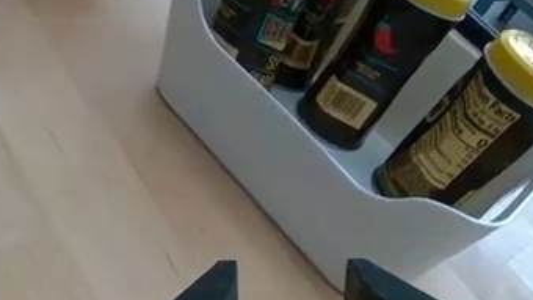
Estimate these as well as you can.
### Poking the jar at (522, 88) so it moves away from the image's vertical centre line: right or left side?
Left.

### If you pull the jar toward the centre of the photo, on which side of it are you, left or right?
Left.

